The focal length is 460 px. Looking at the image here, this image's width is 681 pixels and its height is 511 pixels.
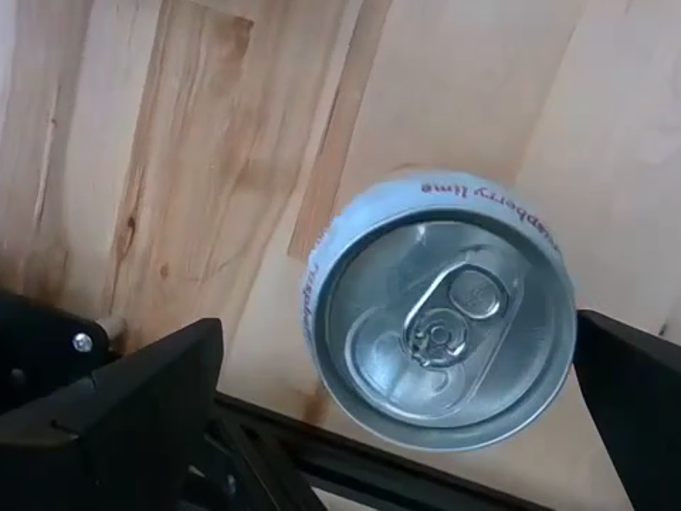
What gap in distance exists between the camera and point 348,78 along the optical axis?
0.675 feet

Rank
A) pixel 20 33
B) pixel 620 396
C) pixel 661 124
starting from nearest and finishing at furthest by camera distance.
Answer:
pixel 620 396
pixel 661 124
pixel 20 33

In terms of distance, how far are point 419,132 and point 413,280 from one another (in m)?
0.128

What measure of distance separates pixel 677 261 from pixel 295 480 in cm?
19.9

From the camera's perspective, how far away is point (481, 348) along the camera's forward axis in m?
0.097

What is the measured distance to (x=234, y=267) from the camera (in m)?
0.230

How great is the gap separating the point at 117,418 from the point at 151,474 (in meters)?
0.016

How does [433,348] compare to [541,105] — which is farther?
[541,105]

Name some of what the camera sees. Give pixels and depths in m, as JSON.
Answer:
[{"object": "loose beverage can", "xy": [446, 330], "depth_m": 0.096}]

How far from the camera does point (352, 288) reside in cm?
9.9

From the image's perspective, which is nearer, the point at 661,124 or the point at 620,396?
the point at 620,396

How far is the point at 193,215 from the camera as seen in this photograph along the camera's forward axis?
0.227 m

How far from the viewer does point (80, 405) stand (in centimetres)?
6.6

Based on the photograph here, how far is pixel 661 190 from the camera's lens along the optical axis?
20.0 centimetres

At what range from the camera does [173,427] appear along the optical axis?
0.084 meters

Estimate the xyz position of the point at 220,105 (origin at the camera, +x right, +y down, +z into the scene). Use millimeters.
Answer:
(-56, -70, 215)

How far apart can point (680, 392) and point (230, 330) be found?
0.658 ft

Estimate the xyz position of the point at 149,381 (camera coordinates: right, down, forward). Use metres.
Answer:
(-0.032, 0.021, 0.076)
